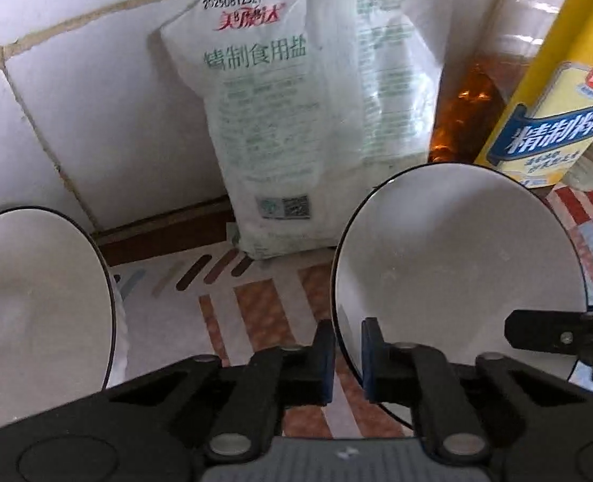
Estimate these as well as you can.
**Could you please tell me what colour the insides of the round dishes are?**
The insides of the round dishes are white.

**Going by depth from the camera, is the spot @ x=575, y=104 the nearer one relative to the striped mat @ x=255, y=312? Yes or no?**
yes

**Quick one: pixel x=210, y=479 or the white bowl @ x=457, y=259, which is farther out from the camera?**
the white bowl @ x=457, y=259

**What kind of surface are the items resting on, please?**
A patterned covering beside a tiled wall.

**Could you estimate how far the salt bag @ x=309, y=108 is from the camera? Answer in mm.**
151 mm

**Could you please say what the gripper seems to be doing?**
The gripper seems to be reaching for the rim of the round white dish on the right.

